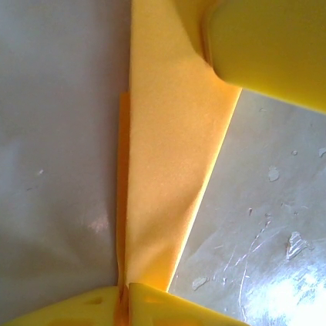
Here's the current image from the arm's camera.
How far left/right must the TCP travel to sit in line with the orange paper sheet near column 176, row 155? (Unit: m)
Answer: Right: 0.015 metres.
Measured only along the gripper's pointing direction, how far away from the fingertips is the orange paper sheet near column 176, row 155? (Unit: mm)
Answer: Approx. 15 millimetres.
